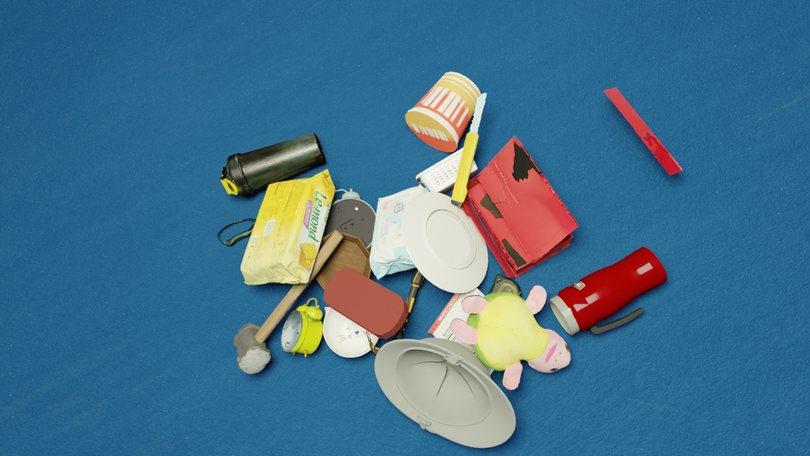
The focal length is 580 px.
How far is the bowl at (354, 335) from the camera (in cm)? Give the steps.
Opposite edges: (323, 319), (375, 352)
Real size parallel to the image plane ~ 12.1 cm
Size in pixels = sqrt((375 - 323)**2 + (352 - 319)**2) = 62 px
Distance = focal length * real size / size in pixels = 580 * 12.1 / 62 = 113.2 cm
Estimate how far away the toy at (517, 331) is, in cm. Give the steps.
Opposite edges: (476, 296), (514, 390)
Real size parallel to the image plane ~ 18.1 cm
Size in pixels = sqrt((514 - 476)**2 + (390 - 296)**2) = 101 px
Distance = focal length * real size / size in pixels = 580 * 18.1 / 101 = 103.9 cm
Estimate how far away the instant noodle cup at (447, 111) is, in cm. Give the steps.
Opposite edges: (476, 85), (421, 140)
Real size parallel to the image plane ~ 16.0 cm
Size in pixels = sqrt((476 - 421)**2 + (140 - 85)**2) = 78 px
Distance = focal length * real size / size in pixels = 580 * 16.0 / 78 = 119.0 cm
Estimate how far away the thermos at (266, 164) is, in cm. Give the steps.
Opposite edges: (221, 181), (324, 153)
Real size parallel to the image plane ~ 22.9 cm
Size in pixels = sqrt((324 - 221)**2 + (181 - 153)**2) = 107 px
Distance = focal length * real size / size in pixels = 580 * 22.9 / 107 = 124.1 cm
